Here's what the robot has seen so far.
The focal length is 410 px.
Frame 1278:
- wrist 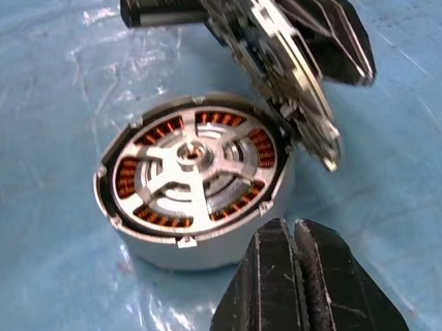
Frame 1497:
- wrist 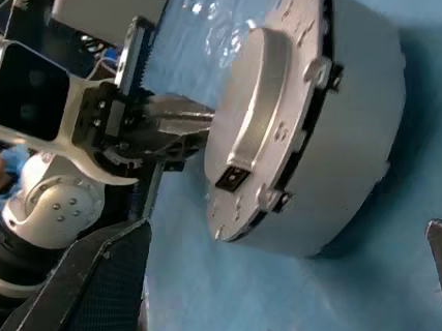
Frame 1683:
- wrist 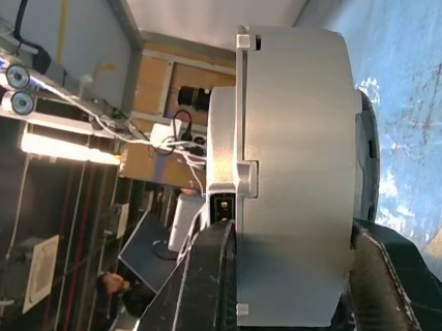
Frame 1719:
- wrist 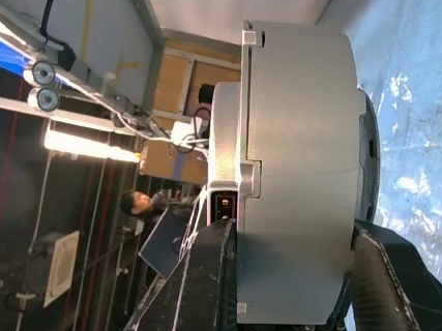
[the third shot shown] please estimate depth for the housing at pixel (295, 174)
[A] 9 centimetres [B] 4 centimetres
A
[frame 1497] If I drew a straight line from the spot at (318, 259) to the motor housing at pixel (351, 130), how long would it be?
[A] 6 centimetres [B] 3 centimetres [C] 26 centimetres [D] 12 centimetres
A
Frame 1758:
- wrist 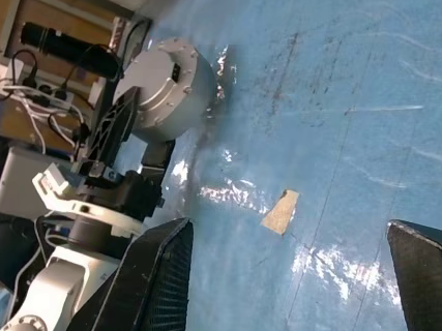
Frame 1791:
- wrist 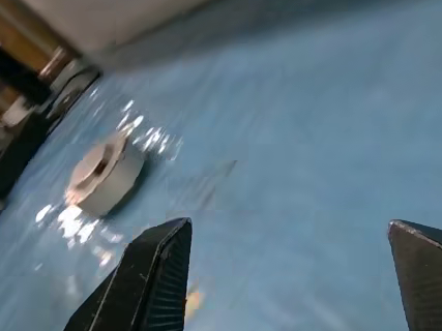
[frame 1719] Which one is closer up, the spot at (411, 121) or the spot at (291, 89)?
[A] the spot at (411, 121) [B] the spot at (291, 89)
B
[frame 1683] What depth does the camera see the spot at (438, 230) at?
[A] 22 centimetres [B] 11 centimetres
A
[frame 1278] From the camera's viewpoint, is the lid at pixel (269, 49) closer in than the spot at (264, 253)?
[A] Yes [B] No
B
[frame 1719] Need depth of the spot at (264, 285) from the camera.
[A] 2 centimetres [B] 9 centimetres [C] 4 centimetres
B
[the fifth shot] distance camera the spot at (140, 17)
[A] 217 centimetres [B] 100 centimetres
B
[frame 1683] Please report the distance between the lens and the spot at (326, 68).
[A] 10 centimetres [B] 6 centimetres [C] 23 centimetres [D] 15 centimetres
A
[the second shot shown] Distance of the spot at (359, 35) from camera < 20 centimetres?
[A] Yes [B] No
A
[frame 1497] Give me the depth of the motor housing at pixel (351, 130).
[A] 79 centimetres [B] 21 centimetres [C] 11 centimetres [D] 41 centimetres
C
